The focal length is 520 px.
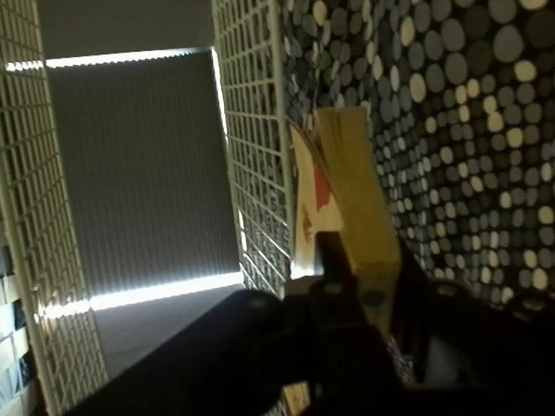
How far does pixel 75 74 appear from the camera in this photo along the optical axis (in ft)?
5.393

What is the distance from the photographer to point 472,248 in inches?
16.58

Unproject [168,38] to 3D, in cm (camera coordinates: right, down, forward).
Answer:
(-36.7, -57.3, 173.4)

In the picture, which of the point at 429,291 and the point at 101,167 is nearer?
the point at 429,291

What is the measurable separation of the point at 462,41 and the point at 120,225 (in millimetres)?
1437

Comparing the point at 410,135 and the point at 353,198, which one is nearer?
the point at 353,198

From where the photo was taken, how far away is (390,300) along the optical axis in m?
0.145

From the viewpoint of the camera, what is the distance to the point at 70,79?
163.9cm

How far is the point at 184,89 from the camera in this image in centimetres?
174.0

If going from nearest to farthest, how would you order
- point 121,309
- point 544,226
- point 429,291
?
1. point 429,291
2. point 544,226
3. point 121,309

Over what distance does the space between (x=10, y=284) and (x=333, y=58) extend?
121.9 centimetres

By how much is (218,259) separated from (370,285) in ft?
5.355

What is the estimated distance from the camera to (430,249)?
478mm

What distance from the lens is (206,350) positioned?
0.102m

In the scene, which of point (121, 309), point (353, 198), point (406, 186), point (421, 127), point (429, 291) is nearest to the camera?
point (429, 291)

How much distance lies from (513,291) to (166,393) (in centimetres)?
34.1

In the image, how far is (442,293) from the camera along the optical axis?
0.126m

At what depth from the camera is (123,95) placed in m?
1.681

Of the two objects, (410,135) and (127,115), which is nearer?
(410,135)

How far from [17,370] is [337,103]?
1207 millimetres

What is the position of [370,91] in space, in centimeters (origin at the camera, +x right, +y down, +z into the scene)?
(9.6, -12.2, 54.2)

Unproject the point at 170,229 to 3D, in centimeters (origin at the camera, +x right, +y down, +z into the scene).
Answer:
(-35.4, 7.0, 170.4)

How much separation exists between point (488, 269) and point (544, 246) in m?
0.062
